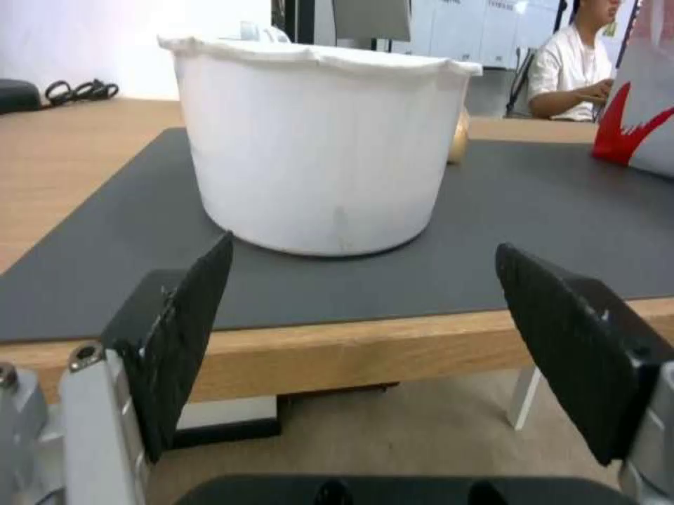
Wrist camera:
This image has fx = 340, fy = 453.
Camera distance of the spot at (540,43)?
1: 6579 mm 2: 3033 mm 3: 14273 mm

2

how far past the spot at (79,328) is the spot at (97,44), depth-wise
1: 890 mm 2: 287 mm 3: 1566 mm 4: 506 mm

4

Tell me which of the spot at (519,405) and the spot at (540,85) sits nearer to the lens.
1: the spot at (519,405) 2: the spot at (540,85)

1

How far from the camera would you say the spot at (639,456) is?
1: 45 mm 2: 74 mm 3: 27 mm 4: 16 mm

2

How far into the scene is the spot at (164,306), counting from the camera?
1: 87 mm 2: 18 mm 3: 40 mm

1

